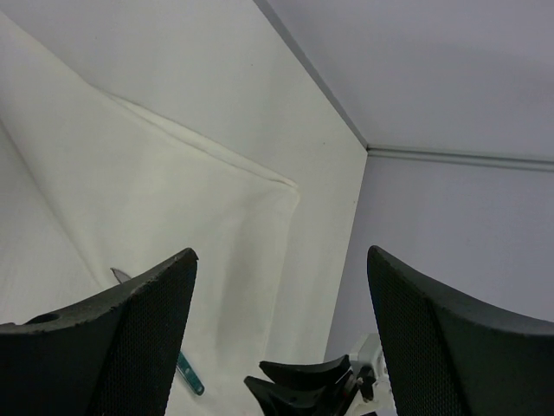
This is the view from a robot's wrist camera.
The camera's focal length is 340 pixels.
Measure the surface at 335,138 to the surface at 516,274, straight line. My estimate is 52.3cm.
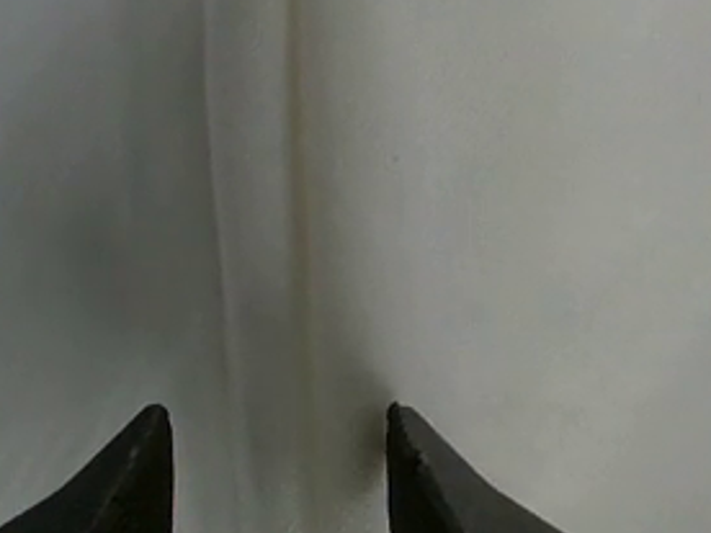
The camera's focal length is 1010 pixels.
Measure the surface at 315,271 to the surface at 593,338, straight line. My estimate is 5.8cm.
